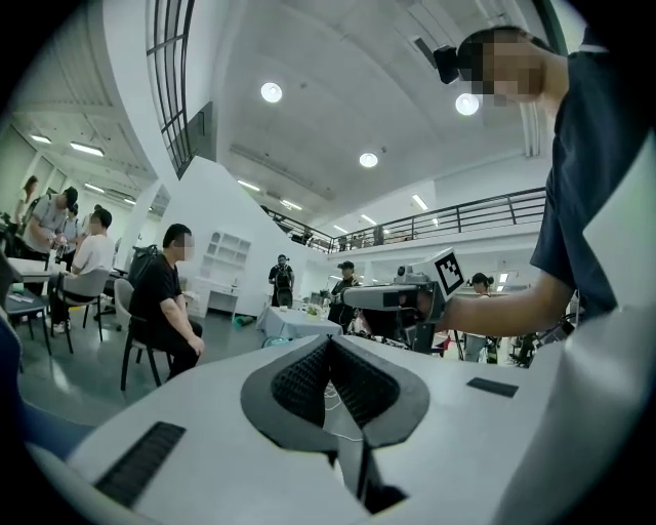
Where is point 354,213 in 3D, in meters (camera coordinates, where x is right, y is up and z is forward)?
(1.515, 3.063, 9.528)

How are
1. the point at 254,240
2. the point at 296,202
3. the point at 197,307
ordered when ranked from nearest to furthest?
the point at 197,307
the point at 254,240
the point at 296,202

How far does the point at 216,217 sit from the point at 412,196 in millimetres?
8301

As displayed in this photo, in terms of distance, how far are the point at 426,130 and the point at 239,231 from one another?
6.96 meters

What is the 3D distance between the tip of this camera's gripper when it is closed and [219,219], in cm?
487.8

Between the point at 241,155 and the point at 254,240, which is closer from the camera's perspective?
the point at 254,240

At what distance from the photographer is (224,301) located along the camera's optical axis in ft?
12.44

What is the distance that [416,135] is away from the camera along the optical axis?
414.0 centimetres

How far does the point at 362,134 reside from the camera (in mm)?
4779

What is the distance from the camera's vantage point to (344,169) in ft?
21.56

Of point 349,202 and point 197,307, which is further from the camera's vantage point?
point 349,202

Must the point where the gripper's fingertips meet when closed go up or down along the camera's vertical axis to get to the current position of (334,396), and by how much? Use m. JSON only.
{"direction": "down", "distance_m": 1.648}

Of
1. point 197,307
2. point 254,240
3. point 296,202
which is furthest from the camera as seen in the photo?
point 296,202

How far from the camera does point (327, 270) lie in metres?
9.49

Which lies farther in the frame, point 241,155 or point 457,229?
point 241,155

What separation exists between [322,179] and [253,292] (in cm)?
640.3

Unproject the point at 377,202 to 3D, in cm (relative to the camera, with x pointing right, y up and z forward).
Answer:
(263.6, 330.7, 809.0)

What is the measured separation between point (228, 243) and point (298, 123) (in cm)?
518.5

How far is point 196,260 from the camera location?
3.29 meters

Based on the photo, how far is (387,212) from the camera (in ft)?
28.62

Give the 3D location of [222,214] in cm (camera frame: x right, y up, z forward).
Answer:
(-302.6, 132.5, 374.5)

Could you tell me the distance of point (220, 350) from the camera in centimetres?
200.5

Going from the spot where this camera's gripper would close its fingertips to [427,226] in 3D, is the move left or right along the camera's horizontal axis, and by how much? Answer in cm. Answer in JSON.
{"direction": "right", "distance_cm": 332.1}

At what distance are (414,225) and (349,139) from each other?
4177 millimetres

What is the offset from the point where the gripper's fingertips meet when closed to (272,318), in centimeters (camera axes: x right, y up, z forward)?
(-80.0, -71.9, 184.8)

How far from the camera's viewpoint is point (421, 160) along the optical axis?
490.4 cm

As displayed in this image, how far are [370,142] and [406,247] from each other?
426.1 cm
